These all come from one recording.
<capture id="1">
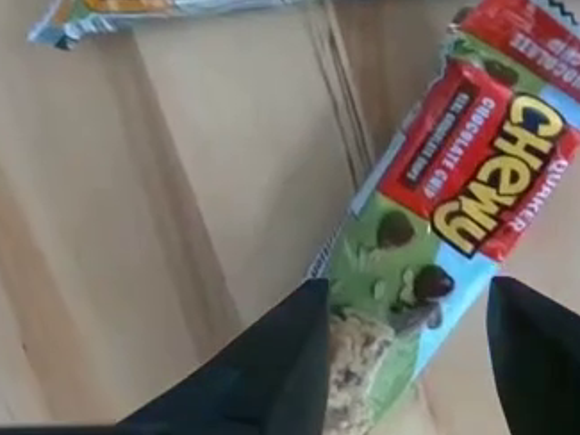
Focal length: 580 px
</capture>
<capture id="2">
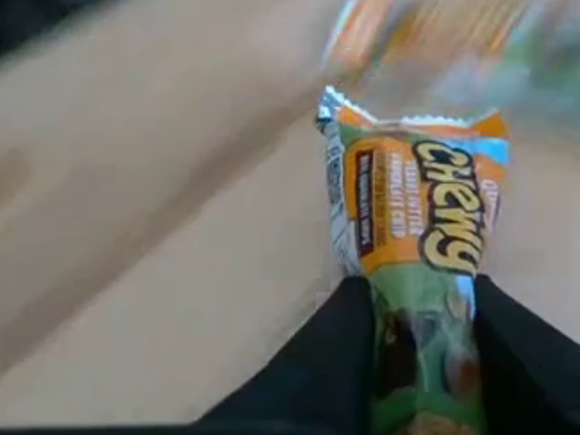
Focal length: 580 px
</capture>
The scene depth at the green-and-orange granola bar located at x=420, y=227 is 9.7 cm.
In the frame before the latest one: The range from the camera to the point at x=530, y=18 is 9.6 cm.
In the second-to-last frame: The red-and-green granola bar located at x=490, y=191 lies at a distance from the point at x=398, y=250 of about 2.0 cm.
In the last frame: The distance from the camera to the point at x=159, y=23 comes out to 20.2 cm.
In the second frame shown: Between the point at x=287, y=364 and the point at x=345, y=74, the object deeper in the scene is the point at x=345, y=74.
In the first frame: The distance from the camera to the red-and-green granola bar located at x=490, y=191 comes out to 10.3 cm.
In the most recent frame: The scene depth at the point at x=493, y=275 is 13.0 cm.
